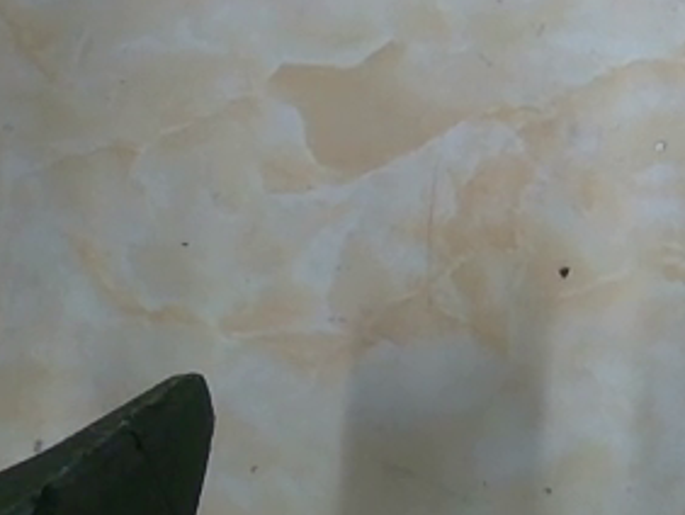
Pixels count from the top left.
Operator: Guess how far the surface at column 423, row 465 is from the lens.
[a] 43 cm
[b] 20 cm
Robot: b
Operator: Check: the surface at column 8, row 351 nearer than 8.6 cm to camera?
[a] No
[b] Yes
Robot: a
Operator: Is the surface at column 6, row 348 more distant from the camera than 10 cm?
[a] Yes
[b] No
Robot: a
